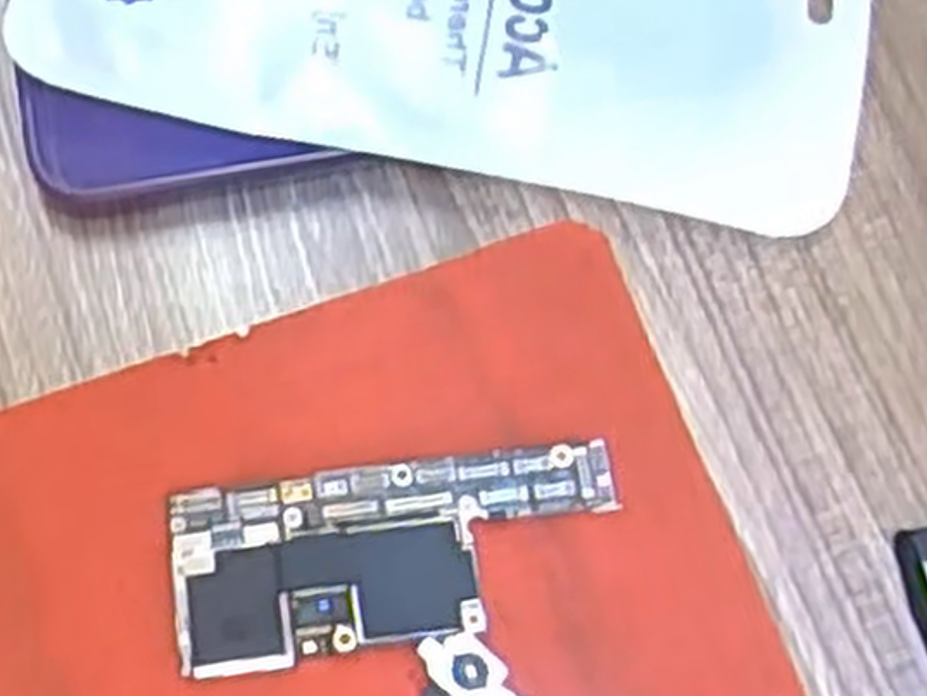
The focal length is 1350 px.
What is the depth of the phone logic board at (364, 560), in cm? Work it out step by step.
Edge pixels: (172, 569), (620, 506)
Actual span: about 6.7 cm
Span in pixels = sqrt((620 - 172)^2 + (569 - 506)^2) = 452 px
Depth = focal length * actual span / span in pixels = 1350 * 6.7 / 452 = 20.0 cm
